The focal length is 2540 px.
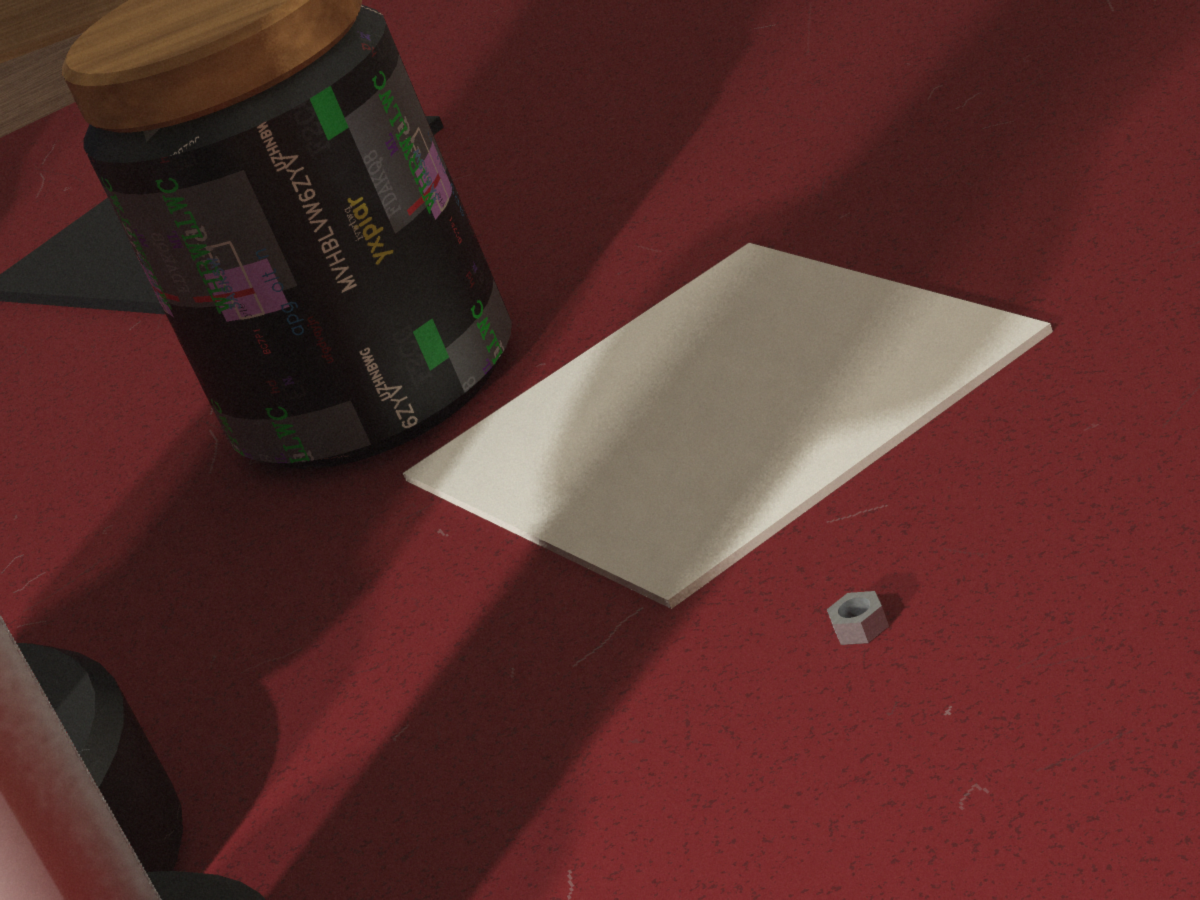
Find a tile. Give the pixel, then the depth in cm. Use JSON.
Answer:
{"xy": [721, 416], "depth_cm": 56.0}

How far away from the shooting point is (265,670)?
541mm

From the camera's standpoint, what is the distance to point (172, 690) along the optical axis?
1.796 ft

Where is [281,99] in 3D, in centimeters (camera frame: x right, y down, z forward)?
(-7.1, -7.8, 56.5)

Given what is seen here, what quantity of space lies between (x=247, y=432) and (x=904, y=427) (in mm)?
169

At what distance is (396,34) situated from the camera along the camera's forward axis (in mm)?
882

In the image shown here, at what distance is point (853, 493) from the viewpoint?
518mm

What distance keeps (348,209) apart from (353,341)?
1.24 inches

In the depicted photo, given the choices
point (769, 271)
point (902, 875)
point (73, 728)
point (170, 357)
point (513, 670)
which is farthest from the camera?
point (170, 357)

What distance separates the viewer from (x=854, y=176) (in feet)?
2.129

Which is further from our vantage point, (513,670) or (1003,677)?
(513,670)

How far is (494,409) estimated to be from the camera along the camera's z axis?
1.995 feet

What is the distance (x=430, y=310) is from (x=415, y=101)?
0.050m

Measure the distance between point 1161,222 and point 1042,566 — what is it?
12.9 centimetres

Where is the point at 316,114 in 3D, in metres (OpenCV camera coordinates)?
(-0.063, -0.075, 0.568)

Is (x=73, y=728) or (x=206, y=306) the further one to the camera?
(x=206, y=306)

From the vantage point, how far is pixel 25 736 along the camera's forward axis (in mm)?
368

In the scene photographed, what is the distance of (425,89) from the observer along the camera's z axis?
0.822 metres
